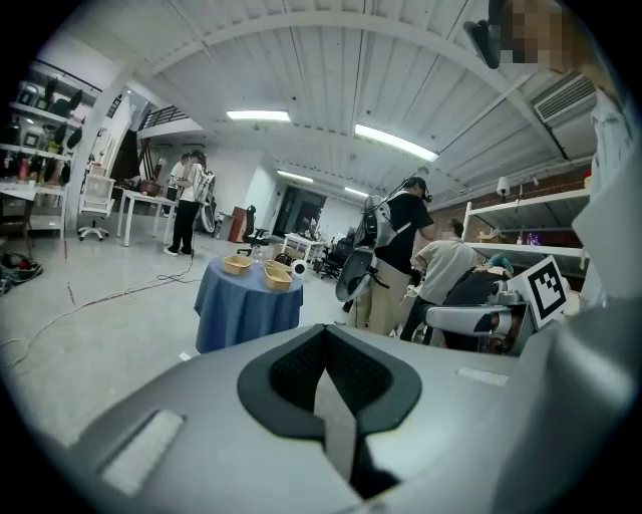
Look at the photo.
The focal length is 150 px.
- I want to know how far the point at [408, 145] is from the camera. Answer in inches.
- It's 61.3 inches away.
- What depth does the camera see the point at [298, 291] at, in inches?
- It's about 28.4 inches away.
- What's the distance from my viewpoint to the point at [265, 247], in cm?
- Its depth is about 430.4 centimetres.
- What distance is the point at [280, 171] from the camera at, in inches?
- Roughly 161.5 inches.
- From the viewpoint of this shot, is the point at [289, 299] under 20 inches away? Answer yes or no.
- No.
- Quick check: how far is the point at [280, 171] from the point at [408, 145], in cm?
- Roughly 363.1 centimetres.
